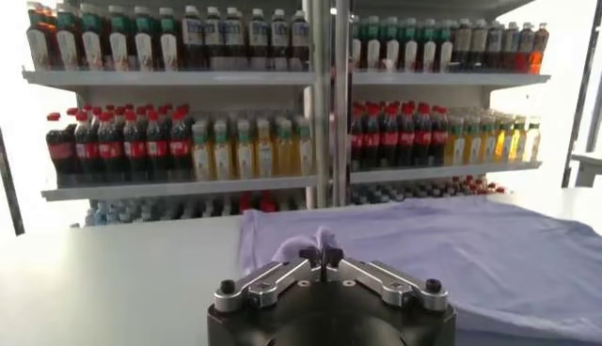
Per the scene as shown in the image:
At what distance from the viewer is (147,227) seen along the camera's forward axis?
51.4 centimetres

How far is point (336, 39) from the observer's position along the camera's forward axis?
931 millimetres

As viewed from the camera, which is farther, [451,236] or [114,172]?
[114,172]

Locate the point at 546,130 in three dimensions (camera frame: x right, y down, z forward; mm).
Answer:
(1046, -203, 1312)

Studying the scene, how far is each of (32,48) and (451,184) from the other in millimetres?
1652

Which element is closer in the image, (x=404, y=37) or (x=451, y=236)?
(x=451, y=236)

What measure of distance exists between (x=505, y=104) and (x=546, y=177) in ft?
1.330

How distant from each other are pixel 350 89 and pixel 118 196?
0.825m

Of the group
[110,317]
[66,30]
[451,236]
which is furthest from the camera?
[66,30]

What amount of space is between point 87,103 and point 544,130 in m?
1.917

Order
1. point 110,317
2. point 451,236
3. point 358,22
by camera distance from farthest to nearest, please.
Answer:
point 358,22 > point 451,236 > point 110,317

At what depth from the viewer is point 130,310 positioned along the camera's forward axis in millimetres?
320

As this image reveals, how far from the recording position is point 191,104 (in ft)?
4.334

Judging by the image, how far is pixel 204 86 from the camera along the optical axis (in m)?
1.313

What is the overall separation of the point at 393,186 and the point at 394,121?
1.237 feet

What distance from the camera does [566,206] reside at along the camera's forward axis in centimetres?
61.0

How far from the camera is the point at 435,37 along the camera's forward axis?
3.774 ft

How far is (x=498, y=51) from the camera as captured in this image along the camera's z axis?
1.204 m

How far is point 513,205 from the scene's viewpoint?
1.981 ft

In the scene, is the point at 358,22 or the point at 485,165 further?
the point at 485,165

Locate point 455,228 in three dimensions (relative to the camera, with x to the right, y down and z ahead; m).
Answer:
(0.257, 0.083, 0.512)

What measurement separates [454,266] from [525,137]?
3.828ft

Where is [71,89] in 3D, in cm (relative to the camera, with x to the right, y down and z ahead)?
(-89.0, -34.2, 119.4)
